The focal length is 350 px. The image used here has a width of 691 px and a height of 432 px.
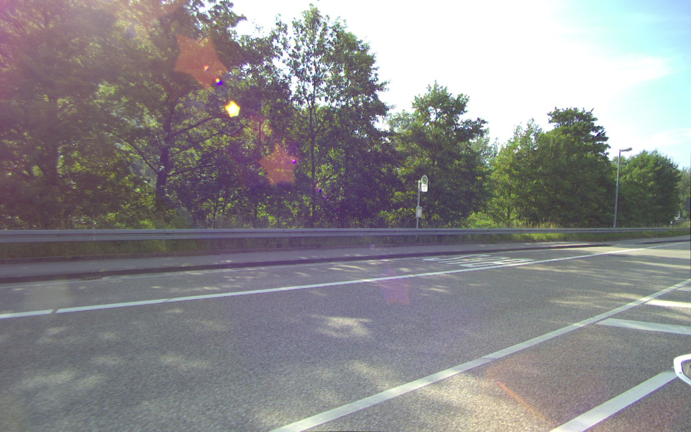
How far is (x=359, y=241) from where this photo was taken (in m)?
15.1

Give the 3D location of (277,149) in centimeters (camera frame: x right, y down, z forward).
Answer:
(-429, -404, 2159)

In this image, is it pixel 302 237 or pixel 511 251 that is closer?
pixel 302 237

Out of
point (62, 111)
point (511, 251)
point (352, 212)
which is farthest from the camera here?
point (352, 212)

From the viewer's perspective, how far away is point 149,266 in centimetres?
927

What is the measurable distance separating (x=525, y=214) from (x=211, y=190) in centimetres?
2222

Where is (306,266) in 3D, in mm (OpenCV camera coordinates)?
(-1259, 1382, 10632)

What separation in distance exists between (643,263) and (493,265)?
580 cm

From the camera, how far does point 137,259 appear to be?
9965mm

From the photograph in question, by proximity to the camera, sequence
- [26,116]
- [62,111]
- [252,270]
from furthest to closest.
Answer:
[62,111], [26,116], [252,270]

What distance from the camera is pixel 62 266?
28.5 ft

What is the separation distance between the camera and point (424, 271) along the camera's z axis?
396 inches

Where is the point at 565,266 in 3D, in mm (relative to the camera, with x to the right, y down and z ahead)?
(7161, 1521, 11646)

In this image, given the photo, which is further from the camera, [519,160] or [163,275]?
[519,160]

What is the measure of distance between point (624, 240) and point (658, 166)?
3464 centimetres

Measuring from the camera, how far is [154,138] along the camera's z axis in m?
15.4

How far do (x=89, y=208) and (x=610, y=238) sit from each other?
31963 mm

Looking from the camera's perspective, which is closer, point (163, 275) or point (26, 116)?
point (163, 275)

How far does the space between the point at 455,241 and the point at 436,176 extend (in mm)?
3955

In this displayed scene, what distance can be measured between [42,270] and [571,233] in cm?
2797

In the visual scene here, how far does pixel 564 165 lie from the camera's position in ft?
86.9

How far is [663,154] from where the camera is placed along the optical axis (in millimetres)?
48985

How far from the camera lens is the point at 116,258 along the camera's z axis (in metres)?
9.90
